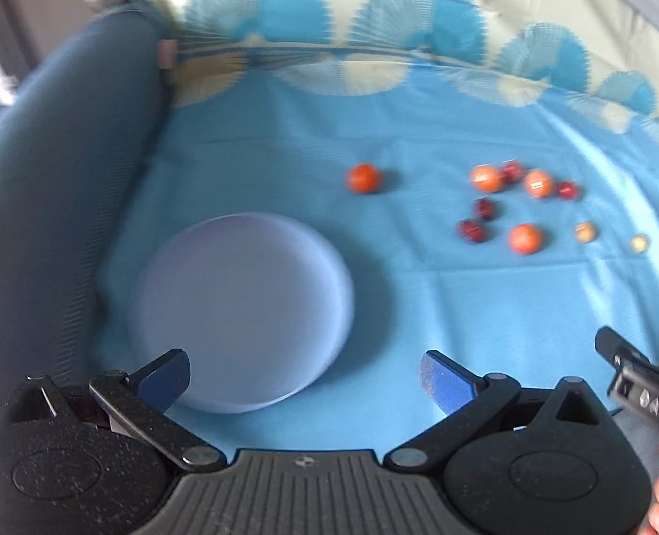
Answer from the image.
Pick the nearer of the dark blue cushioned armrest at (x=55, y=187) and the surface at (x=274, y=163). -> dark blue cushioned armrest at (x=55, y=187)
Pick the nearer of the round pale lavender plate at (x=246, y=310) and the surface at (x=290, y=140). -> round pale lavender plate at (x=246, y=310)
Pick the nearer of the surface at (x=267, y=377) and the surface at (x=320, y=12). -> surface at (x=267, y=377)
